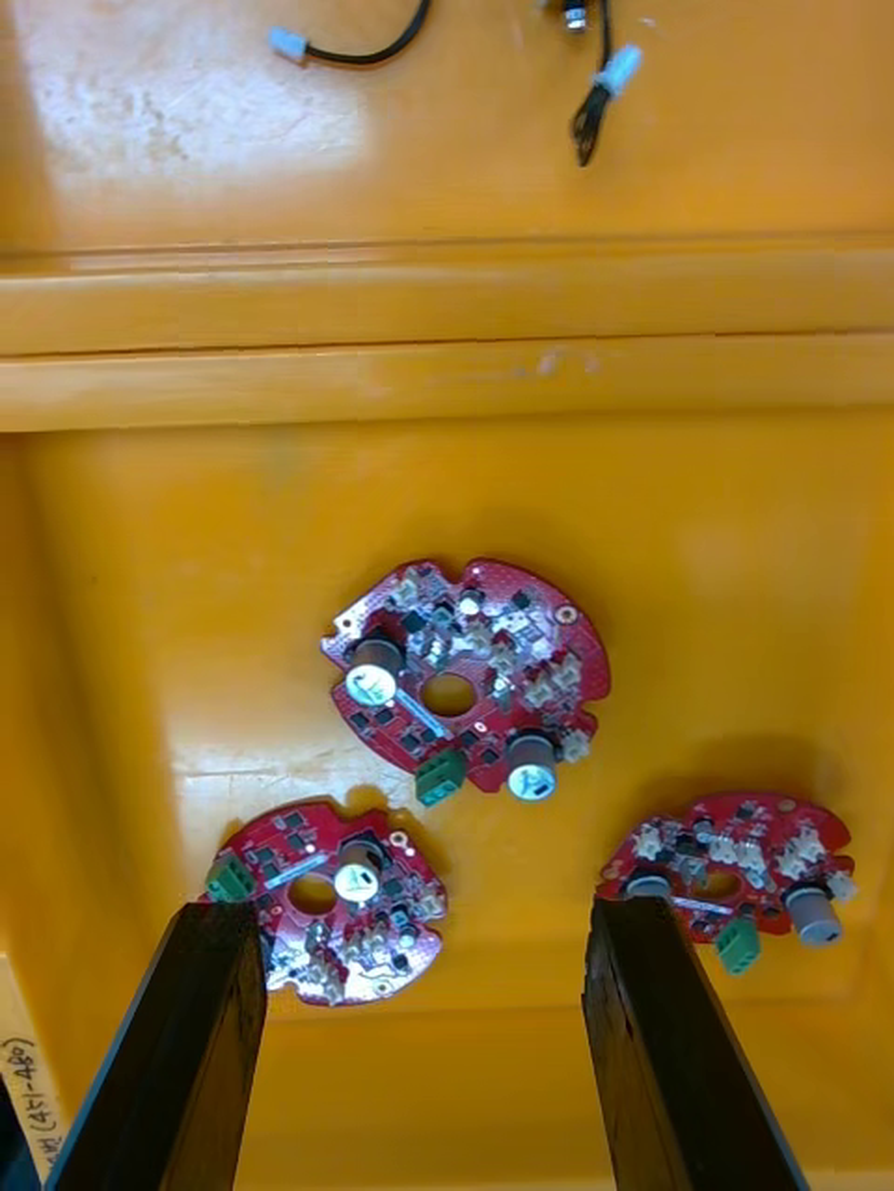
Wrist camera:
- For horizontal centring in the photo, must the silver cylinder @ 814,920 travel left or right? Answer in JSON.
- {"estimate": "left"}
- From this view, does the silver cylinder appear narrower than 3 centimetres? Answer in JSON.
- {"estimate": true}
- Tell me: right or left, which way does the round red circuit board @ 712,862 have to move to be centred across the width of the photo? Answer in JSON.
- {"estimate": "left"}
